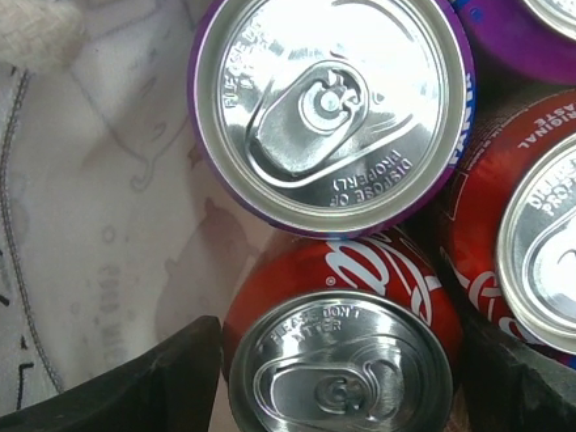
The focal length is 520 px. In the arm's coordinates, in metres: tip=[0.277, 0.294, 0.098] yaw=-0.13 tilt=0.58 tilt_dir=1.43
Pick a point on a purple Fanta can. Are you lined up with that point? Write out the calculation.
Purple Fanta can: at (562, 15)
Spot straight below the gripper: (338, 324)
Gap right in the picture ≈ 0.043 m
Gap up in the picture ≈ 0.077 m
Picture right, in the arm's axes = (cos(yaw), sin(yaw)) = (cos(-0.13), sin(-0.13)) = (0.992, -0.130)
Picture up, in the arm's axes = (-sin(yaw), cos(yaw)) = (0.130, 0.992)
Move = gap right × picture right + gap up × picture up = 0.043 × (0.992, -0.130) + 0.077 × (0.130, 0.992) = (0.053, 0.071) m
Target = tip + move = (0.277, 0.294) + (0.053, 0.071) = (0.330, 0.365) m
Distance to move = √(0.053² + 0.071²) = 0.089 m
Lined up (within 0.02 m)? 0.089 ≥ 0.02, so no
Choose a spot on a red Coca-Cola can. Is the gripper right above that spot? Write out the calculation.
Red Coca-Cola can: at (343, 329)
Spot straight below the gripper: (338, 324)
Gap right in the picture ≈ 0.001 m
Gap up in the picture ≈ 0.012 m
Picture right, in the arm's axes = (cos(yaw), sin(yaw)) = (cos(-0.13), sin(-0.13)) = (0.992, -0.130)
Picture up, in the arm's axes = (-sin(yaw), cos(yaw)) = (0.130, 0.992)
Move = gap right × picture right + gap up × picture up = 0.001 × (0.992, -0.130) + 0.012 × (0.130, 0.992) = (0.003, 0.012) m
Target = tip + move = (0.277, 0.294) + (0.003, 0.012) = (0.280, 0.306) m
Distance to move = √(0.003² + 0.012²) = 0.012 m
Lined up (within 0.02 m)? 0.012 < 0.02, so yes
